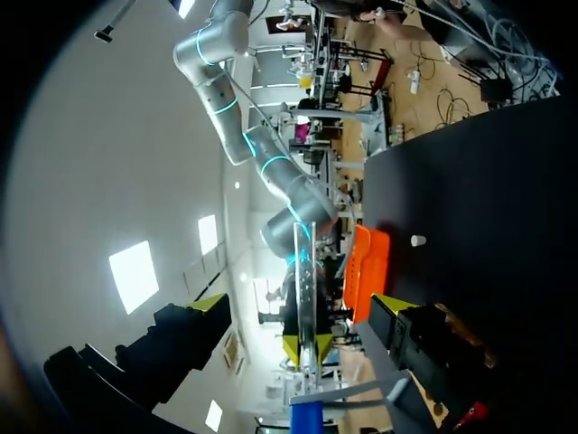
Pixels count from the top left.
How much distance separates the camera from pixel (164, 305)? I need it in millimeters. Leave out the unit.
1782
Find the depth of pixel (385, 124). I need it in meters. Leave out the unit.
1.724
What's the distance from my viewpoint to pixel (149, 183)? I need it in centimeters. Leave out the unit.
163.0
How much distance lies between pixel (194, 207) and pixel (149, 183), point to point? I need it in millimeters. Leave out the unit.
1082
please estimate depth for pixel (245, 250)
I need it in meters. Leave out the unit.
5.002
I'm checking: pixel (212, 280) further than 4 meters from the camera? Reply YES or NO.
NO
